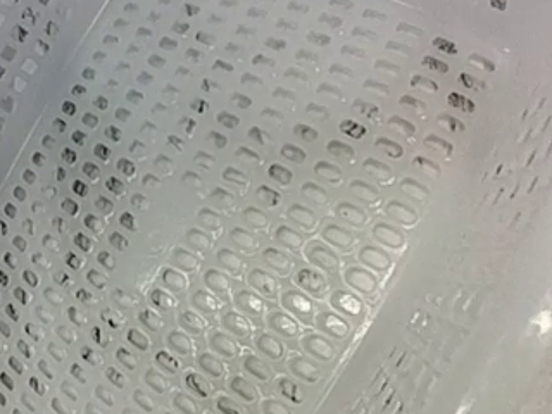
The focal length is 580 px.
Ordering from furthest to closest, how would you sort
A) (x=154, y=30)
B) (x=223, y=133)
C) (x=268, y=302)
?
(x=154, y=30)
(x=223, y=133)
(x=268, y=302)

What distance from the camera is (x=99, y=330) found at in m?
0.241

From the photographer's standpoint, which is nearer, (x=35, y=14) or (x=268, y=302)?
(x=268, y=302)

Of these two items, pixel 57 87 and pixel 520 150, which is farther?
pixel 57 87

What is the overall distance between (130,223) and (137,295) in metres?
0.032

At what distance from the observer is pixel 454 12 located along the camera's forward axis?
219mm

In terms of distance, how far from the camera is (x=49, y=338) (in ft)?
0.799

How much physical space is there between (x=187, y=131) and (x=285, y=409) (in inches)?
4.78

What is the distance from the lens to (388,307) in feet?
0.676

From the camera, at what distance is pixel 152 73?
0.258 m

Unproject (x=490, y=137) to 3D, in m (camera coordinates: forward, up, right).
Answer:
(0.208, 0.026, 0.081)

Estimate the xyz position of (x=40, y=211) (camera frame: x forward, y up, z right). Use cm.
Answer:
(26.2, -0.2, -11.2)

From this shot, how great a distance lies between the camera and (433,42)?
22.2 cm

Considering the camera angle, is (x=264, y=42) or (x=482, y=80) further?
(x=264, y=42)

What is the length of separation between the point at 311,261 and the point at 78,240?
10.7 cm

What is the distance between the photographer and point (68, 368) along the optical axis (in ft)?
0.779

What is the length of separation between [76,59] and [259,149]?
4.47 inches

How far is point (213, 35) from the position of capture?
253 mm

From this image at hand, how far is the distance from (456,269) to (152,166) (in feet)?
0.434

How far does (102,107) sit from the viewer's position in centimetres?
26.3

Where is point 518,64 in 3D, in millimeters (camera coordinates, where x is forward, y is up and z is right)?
(209, 55, 94)

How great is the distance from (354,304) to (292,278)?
2.6 centimetres

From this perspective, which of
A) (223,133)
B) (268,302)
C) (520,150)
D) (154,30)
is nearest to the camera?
(520,150)
